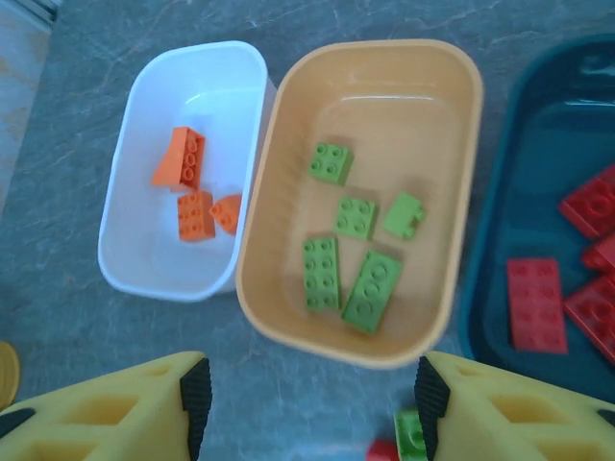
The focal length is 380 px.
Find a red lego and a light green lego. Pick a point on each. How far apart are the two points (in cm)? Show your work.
Red lego: at (534, 292), depth ≈ 26.3 cm
Light green lego: at (375, 283), depth ≈ 31.4 cm
Difference in the image plane ≈ 10.4 cm
Depth difference = 31.4 - 26.3 = 5.1 cm
Distance = √(difference in the image plane² + depth difference²) = √(10.4² + 5.1²) = 11.6 cm
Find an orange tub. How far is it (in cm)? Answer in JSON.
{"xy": [400, 101], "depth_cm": 34.4}
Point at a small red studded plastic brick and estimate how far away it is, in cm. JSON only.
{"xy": [590, 306], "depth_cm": 24.8}
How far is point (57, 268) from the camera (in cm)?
47.3
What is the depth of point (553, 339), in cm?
25.4
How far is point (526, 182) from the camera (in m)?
0.294
